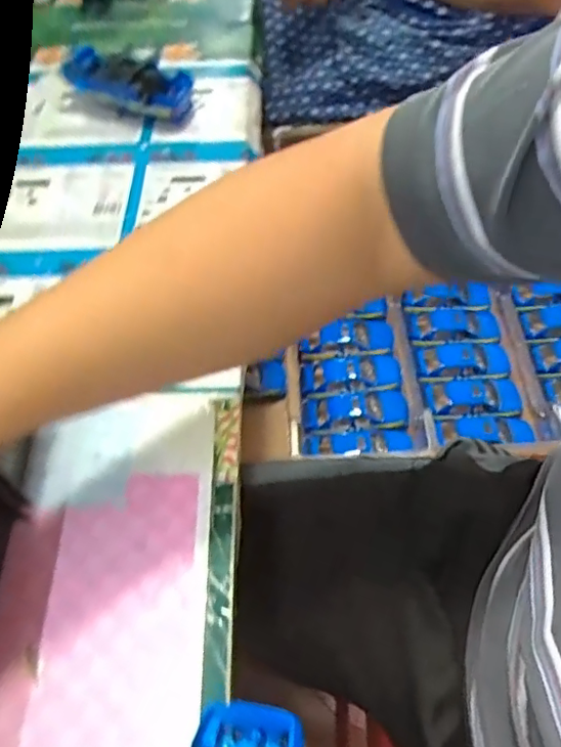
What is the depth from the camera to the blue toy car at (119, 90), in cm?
63.1
